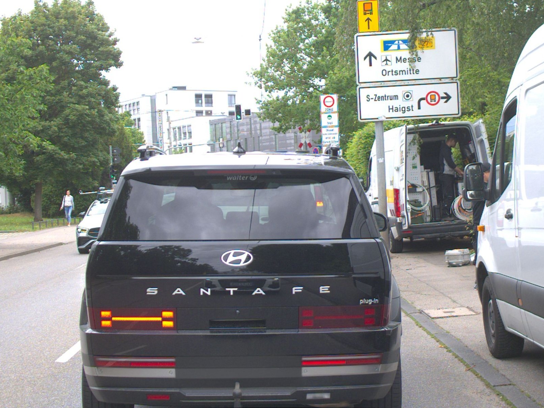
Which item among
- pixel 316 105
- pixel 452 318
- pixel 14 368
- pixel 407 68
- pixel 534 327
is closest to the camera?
pixel 534 327

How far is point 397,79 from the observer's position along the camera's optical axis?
22875 mm

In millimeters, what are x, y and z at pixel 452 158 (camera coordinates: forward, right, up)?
(23252, 3601, 899)

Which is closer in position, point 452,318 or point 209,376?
point 209,376

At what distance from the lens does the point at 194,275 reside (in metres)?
6.12

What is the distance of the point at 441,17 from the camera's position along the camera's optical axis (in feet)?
87.9

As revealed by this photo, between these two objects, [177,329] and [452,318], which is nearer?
[177,329]

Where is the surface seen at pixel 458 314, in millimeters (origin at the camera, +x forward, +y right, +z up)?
(13206, 2121, -1247)

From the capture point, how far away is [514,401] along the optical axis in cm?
809

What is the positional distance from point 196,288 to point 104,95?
53.9 m

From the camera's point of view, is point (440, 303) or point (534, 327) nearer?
point (534, 327)

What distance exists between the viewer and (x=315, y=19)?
6259cm

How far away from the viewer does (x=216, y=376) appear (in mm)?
6065

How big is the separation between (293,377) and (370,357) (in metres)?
0.43

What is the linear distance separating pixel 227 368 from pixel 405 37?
17.5 meters

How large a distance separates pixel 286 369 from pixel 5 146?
30724 mm

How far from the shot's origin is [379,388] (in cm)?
613

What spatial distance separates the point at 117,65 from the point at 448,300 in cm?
4591

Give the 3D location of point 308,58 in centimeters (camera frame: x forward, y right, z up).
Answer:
(6336, 197, 784)

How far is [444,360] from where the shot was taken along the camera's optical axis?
10.2 metres

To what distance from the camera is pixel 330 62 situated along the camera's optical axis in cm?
6153

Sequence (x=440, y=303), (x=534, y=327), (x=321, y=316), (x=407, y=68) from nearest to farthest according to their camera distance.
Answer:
1. (x=321, y=316)
2. (x=534, y=327)
3. (x=440, y=303)
4. (x=407, y=68)

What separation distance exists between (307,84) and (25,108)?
29.8 meters
